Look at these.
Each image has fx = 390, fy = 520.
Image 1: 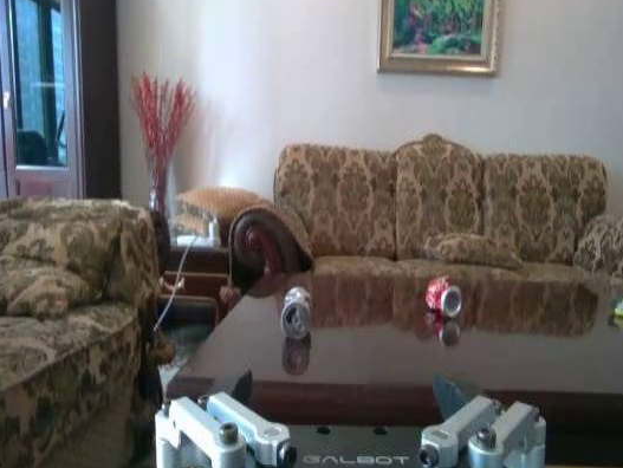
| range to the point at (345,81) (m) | 2.66 |
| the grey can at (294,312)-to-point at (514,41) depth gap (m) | 1.85 |
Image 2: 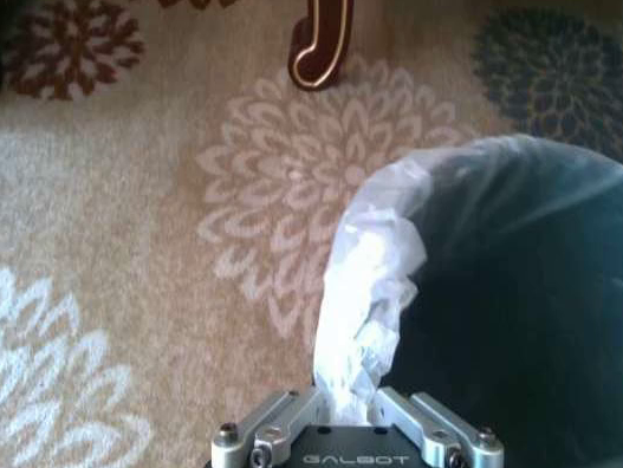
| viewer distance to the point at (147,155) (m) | 0.58 |
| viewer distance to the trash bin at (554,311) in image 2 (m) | 0.23 |
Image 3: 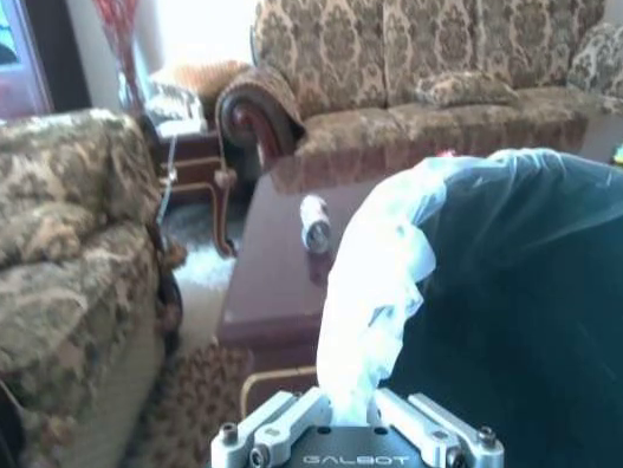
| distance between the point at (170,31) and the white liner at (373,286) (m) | 2.69 |
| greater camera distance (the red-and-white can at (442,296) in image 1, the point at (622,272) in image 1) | point at (622,272) in image 1 |
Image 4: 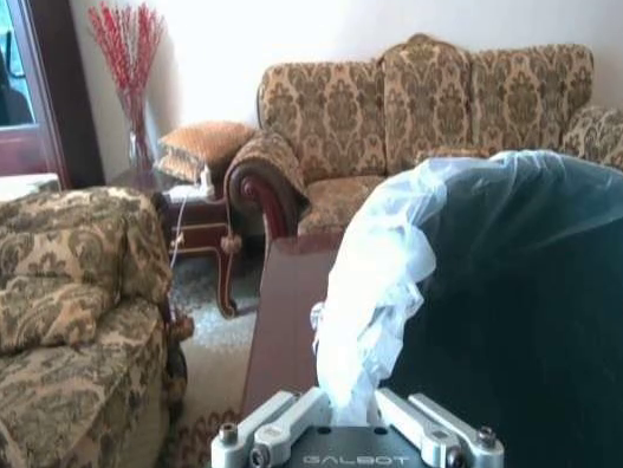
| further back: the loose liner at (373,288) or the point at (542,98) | point at (542,98) |
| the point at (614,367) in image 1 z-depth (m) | 0.63 |
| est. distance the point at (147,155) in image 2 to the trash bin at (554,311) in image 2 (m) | 0.54 |
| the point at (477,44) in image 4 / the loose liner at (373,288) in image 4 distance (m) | 2.81 |
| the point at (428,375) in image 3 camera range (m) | 0.23 |
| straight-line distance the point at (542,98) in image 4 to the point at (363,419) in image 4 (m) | 2.65 |
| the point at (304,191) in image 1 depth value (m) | 2.37 |
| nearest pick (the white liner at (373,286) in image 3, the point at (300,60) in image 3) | white liner at (373,286) in image 3 |
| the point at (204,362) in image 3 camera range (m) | 1.41 |
